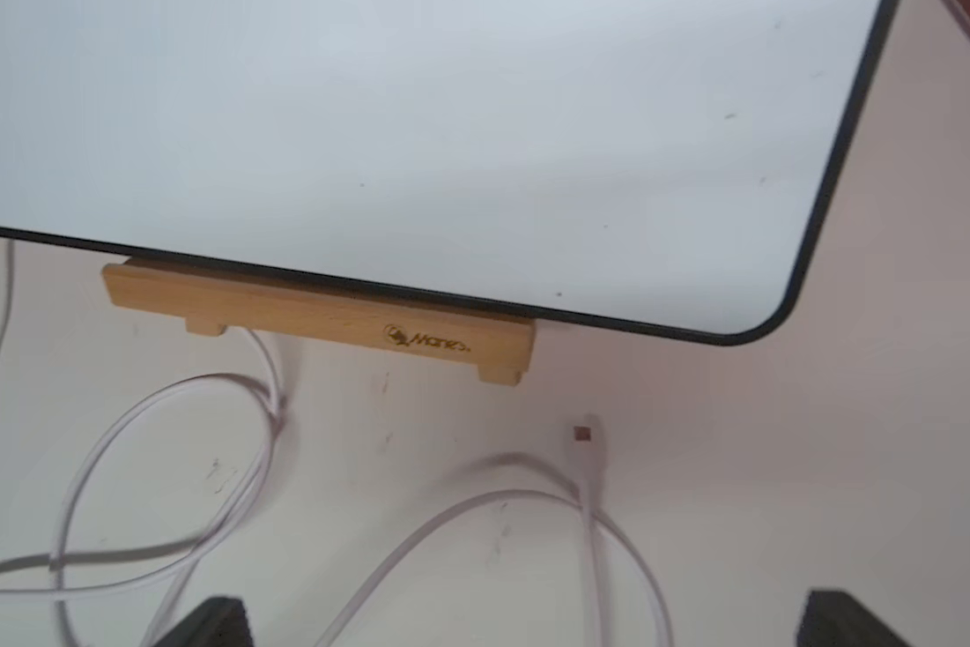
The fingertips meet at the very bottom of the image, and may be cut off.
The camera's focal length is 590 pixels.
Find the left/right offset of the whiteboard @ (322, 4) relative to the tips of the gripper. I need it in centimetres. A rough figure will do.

Left 7 cm

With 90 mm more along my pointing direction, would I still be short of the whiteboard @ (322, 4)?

Yep

